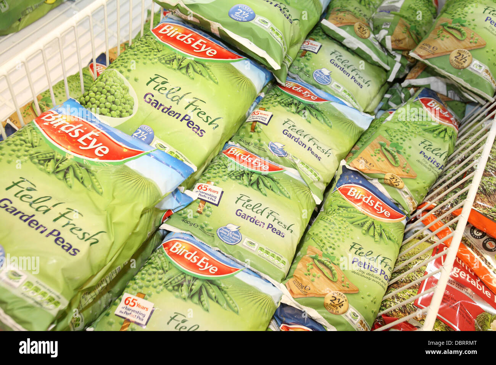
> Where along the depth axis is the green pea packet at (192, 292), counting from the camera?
It's about 544 millimeters away.
